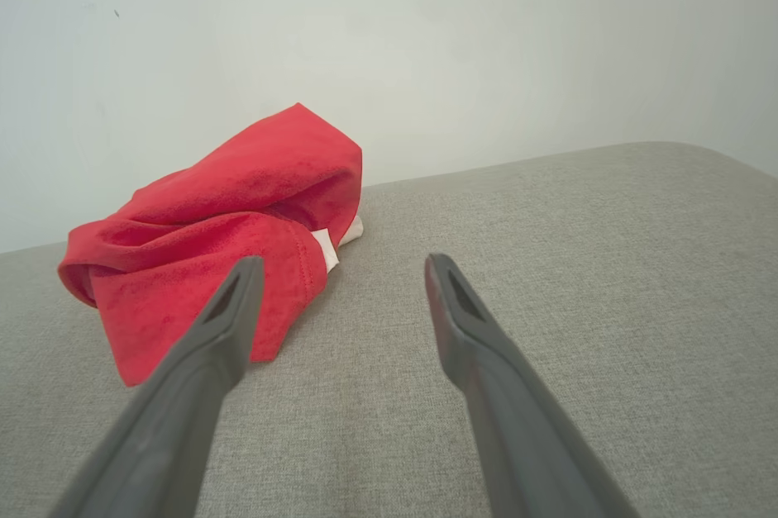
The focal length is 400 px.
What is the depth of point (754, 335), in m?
0.196
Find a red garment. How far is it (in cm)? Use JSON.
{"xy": [271, 189], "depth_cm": 25.9}
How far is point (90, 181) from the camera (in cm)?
64.6
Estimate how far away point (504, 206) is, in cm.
34.5
